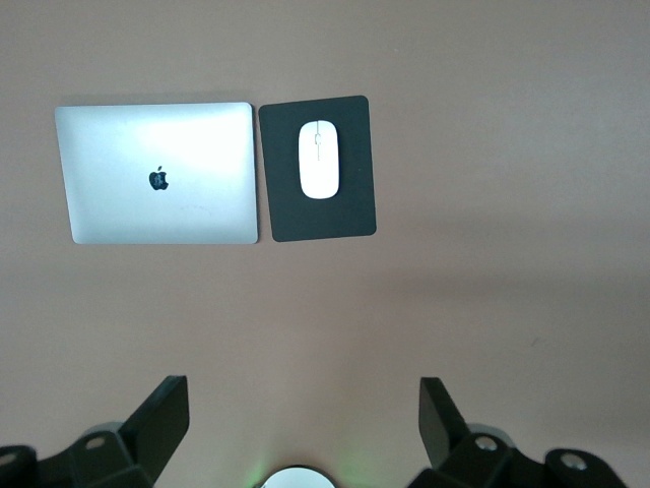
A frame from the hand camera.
Input: True or false: the white mouse is not smaller than the silver laptop in real life?
Output: false
Input: Suppose the right arm holds the white mouse and the left arm holds the silver laptop, each across its width. Which arm has its fingers farther apart, right arm or left arm?
Output: left arm
Input: If paper is unrolled rightward across the image from beyond both, which of the silver laptop or the white mouse vanishes under it second?
Output: the white mouse
Input: Cropping steadily from the left border, which object starts losing pixels first: the silver laptop or the white mouse?
Output: the silver laptop
